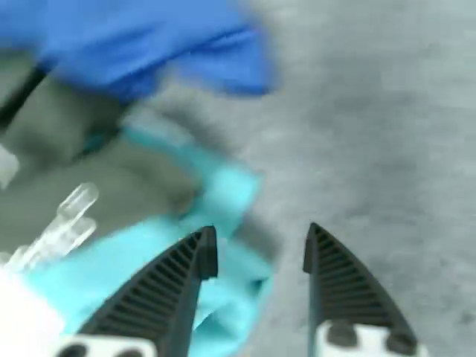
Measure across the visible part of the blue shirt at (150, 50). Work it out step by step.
Physical size ≈ 14.9 cm
Edge pixels: (34, 50), (266, 50)
Apparent size = 266 - 34 = 232 px
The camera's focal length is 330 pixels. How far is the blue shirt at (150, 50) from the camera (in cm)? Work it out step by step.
Distance = focal length × physical size / apparent size = 330 × 14.9 / 232 = 21.2 cm
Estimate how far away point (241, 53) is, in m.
0.220
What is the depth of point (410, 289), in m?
0.260
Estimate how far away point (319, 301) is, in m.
0.090
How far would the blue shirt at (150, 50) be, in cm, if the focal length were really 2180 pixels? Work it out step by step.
Distance = focal length × physical size / apparent size = 2180 × 14.9 / 232 = 140.0 cm
